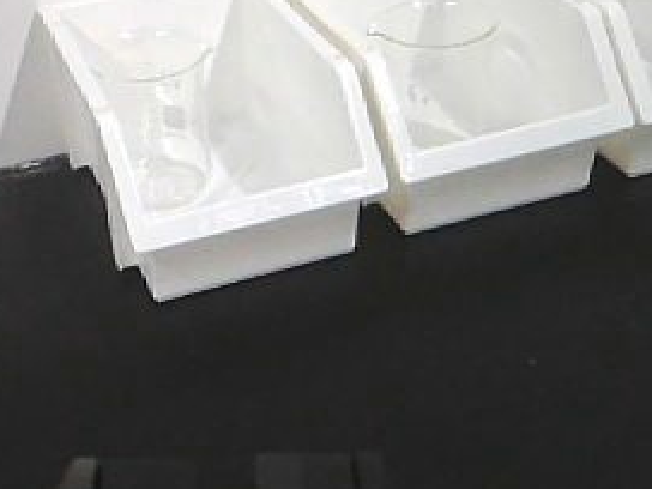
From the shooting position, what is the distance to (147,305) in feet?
2.22

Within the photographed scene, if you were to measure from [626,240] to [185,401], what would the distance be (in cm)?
28.3

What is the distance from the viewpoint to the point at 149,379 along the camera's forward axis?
624 mm

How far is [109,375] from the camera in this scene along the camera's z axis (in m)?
0.63

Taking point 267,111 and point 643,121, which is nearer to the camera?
point 643,121

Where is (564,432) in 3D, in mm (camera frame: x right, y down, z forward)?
(114, 90, 583)

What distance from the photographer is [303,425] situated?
1.936 ft

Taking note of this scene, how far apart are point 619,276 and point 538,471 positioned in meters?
0.17

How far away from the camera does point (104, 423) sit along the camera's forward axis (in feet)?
1.95

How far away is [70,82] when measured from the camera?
0.70 m

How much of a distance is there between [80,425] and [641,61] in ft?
1.29

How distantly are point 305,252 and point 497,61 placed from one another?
210 mm

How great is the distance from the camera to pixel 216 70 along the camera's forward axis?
0.82 m

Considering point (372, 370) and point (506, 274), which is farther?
point (506, 274)

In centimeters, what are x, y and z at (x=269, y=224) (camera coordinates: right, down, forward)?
(-3.1, -1.2, 65.9)

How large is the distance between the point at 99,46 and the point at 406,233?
9.58 inches

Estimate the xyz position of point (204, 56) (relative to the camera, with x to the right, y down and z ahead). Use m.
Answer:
(-0.083, -0.129, 0.805)

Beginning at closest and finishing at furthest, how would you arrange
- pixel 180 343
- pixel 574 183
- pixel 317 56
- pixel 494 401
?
pixel 494 401, pixel 180 343, pixel 317 56, pixel 574 183

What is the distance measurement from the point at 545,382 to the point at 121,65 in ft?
1.19

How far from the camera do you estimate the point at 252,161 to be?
0.80 meters

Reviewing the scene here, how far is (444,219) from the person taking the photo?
73.2 cm

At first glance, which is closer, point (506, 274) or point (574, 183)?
point (506, 274)

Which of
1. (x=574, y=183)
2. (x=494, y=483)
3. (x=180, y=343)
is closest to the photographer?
(x=494, y=483)
